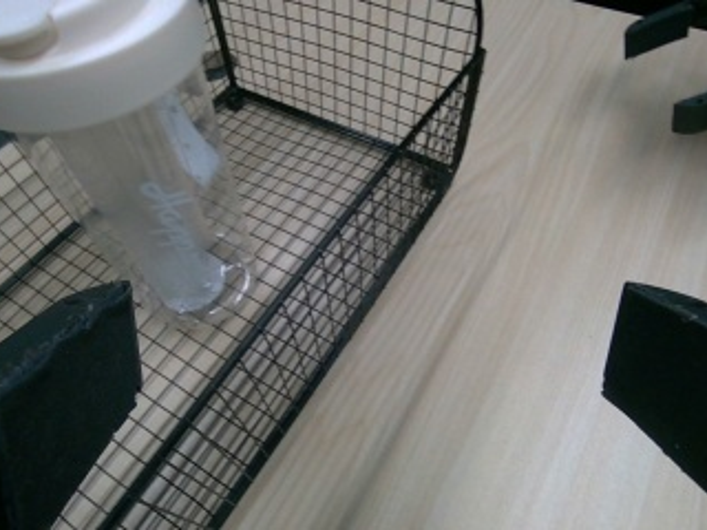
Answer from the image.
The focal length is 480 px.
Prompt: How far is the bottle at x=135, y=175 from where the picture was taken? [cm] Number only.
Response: 17.1

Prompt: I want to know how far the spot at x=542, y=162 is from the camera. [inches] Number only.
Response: 14.0

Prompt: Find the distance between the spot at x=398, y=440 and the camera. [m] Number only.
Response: 0.249

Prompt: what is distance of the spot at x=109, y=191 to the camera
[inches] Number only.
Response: 6.8

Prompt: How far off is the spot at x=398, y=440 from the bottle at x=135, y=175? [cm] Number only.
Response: 17.8

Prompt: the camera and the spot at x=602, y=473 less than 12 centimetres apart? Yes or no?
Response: No.

